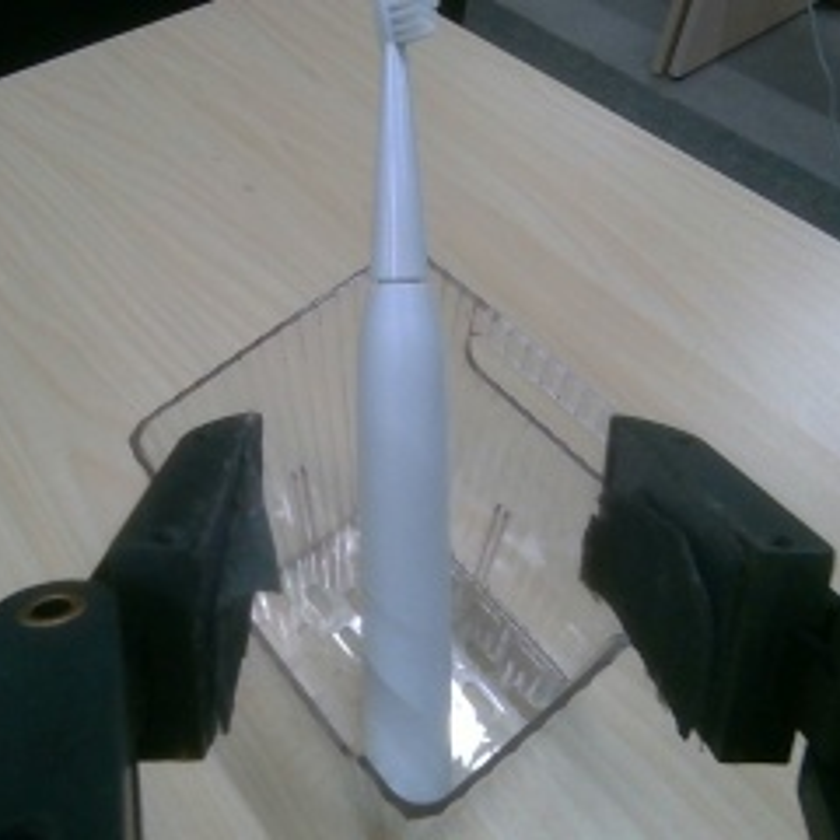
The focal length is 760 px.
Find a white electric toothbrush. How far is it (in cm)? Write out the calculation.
Pixel: (400, 474)
Endpoints: (362, 402), (446, 402)
Span in the image = 446 - 362 = 84 px
Real span ~ 2.1 cm
Depth = focal length * real span / span in the image = 760 * 2.1 / 84 = 19.0 cm
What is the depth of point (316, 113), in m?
0.440
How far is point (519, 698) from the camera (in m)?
0.248
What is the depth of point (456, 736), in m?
0.242
